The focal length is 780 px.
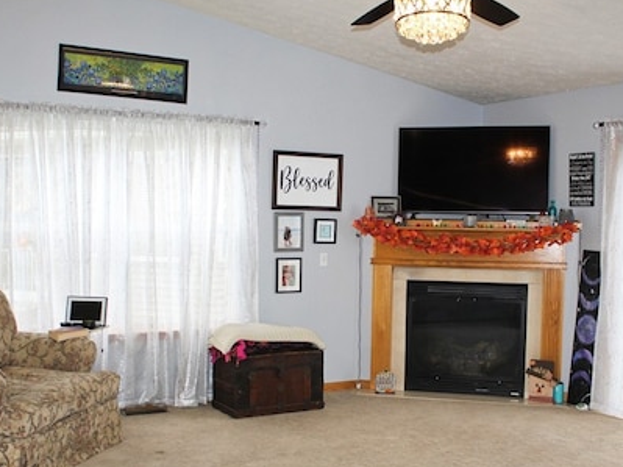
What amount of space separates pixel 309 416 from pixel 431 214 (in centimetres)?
227

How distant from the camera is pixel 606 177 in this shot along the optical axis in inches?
244

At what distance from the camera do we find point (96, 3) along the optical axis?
6082mm

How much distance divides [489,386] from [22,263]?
398 centimetres

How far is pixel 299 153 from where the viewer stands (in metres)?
6.77

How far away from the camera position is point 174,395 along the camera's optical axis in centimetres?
628

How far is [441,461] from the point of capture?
4.79m

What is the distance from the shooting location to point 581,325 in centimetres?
635

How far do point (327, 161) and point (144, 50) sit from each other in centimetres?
179

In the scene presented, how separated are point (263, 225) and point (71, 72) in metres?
1.94

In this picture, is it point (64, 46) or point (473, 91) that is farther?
point (473, 91)

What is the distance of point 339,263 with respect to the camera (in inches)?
275

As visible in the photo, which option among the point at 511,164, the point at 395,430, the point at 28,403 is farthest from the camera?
the point at 511,164

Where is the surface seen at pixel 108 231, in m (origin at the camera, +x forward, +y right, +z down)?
(6.08, -1.58, -0.01)

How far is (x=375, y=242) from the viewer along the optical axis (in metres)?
6.97

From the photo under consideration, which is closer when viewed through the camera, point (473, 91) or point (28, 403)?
point (28, 403)

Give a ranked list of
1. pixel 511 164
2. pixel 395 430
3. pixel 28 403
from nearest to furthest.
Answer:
1. pixel 28 403
2. pixel 395 430
3. pixel 511 164

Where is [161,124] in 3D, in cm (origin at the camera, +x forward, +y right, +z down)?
(625, -119, -87)

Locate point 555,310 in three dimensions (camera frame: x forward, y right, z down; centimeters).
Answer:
(659, 209, 66)

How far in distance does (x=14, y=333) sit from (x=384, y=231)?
3.14 meters

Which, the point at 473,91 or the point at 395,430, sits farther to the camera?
the point at 473,91

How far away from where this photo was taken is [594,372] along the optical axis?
6.25 metres

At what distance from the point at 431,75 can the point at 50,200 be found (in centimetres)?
333
